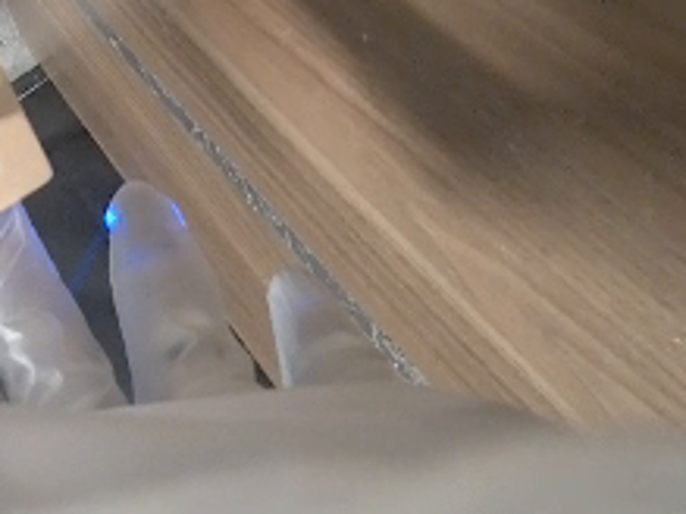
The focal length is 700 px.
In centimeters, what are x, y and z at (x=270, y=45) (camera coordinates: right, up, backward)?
(-2.9, 7.2, -27.8)

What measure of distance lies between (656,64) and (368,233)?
0.145 meters

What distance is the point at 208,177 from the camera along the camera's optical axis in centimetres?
44.4

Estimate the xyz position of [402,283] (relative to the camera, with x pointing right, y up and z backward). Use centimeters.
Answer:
(1.9, -1.0, -29.4)

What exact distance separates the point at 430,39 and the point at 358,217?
3.85 inches

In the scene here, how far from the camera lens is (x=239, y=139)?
14.15 inches

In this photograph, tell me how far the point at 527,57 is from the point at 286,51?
0.110 metres

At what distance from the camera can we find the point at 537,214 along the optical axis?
0.209 m

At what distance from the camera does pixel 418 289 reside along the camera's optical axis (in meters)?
0.287

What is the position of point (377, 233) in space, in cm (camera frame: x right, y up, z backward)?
(1.0, 0.7, -29.0)

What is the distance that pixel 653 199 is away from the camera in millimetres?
177

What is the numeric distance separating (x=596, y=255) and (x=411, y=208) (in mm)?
70

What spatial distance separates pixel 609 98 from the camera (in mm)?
171

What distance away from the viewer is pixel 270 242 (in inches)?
15.80

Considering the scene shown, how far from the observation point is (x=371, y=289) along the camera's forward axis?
32.4 cm

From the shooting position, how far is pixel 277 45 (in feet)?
0.901
